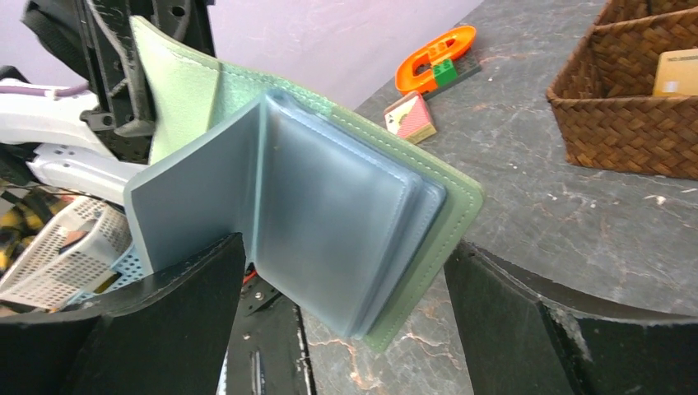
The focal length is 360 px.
- If the hand sits mid-frame, which side of it, left or right, has less room to spare because of the basket @ (629, 131)?
= right
- If you ran np.fliplr on the photo, which side would the basket @ (629, 131) appear on, left or right?
= left
